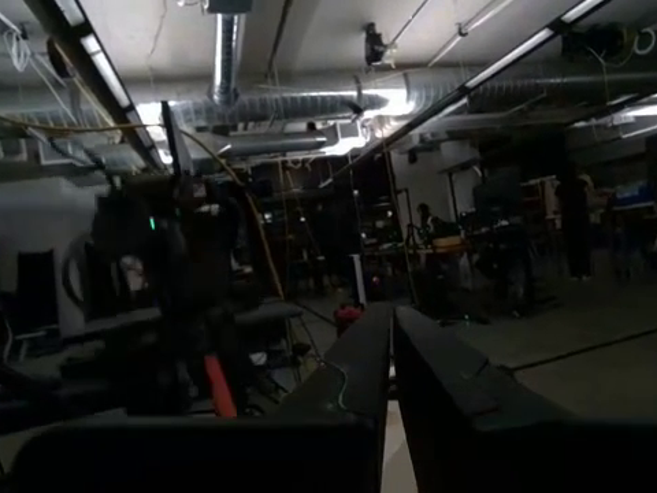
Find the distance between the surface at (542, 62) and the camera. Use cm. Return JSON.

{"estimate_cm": 467.0}

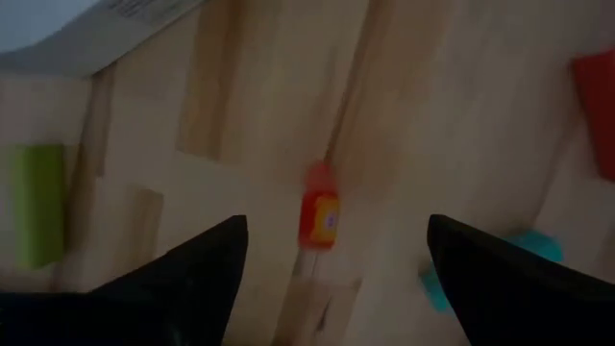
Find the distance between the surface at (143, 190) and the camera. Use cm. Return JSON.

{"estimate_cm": 19.9}

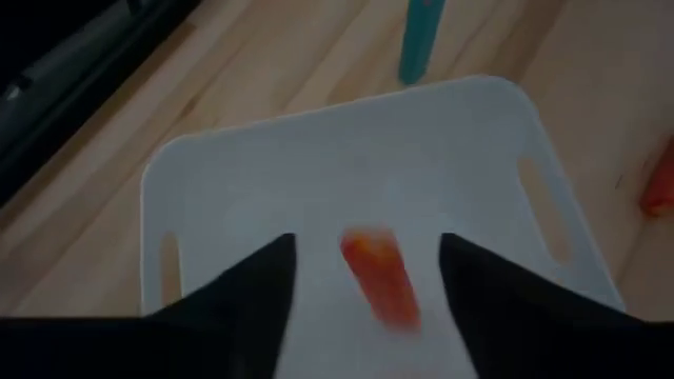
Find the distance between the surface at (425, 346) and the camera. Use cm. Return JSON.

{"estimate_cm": 20.8}

